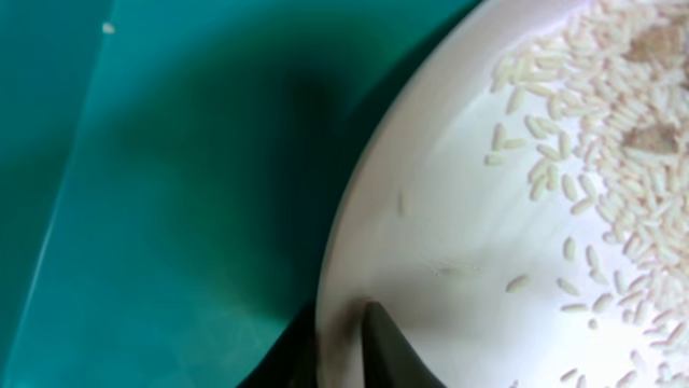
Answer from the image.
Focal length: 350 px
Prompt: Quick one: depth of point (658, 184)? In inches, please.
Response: The camera is 3.4 inches from point (658, 184).

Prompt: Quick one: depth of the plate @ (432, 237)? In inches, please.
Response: The camera is 3.6 inches from the plate @ (432, 237).

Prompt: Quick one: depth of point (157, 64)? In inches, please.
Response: The camera is 3.4 inches from point (157, 64).

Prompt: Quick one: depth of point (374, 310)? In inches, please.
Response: The camera is 3.3 inches from point (374, 310).

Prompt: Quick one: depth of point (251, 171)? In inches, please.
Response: The camera is 3.6 inches from point (251, 171).

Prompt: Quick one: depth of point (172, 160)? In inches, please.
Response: The camera is 3.6 inches from point (172, 160).

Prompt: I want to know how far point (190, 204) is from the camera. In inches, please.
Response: About 3.7 inches.

